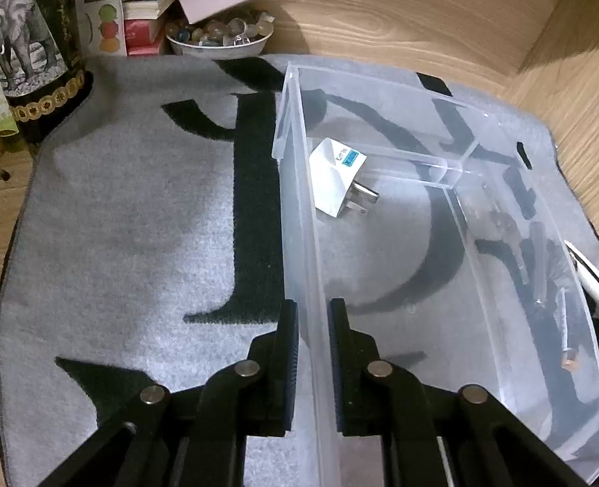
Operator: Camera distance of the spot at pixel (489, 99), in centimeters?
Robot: 34.1 centimeters
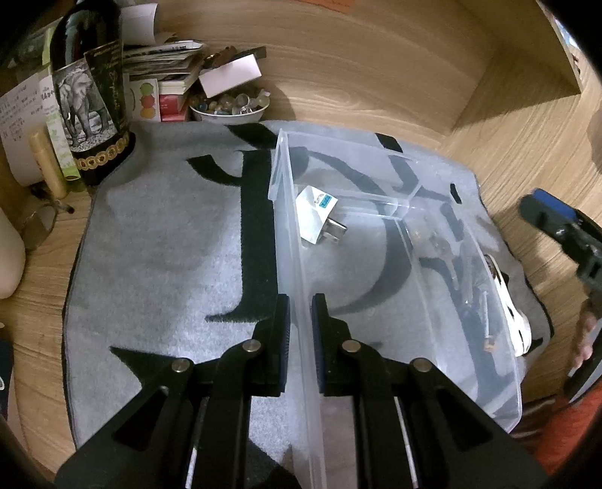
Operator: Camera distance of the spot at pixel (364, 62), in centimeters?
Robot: 27.9 centimeters
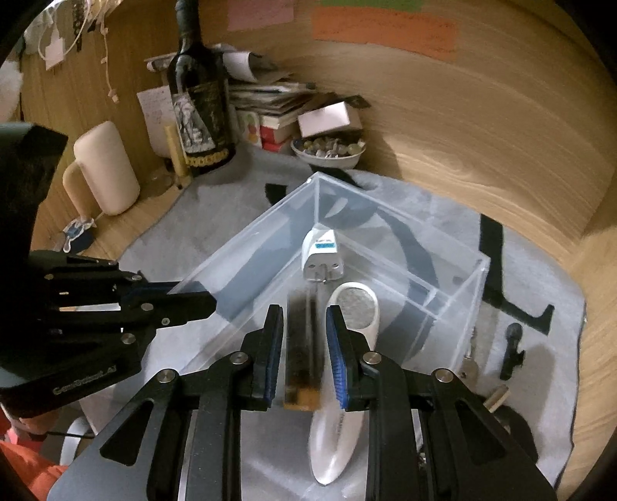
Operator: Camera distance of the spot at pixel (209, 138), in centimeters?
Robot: 26.4 centimeters
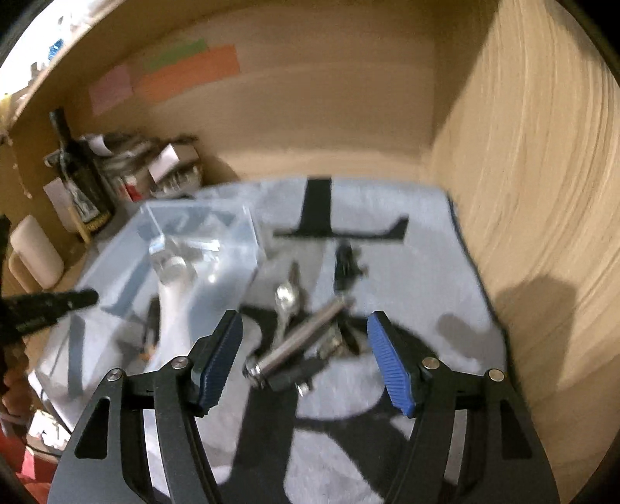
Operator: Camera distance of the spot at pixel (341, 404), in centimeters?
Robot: 15.5 centimeters
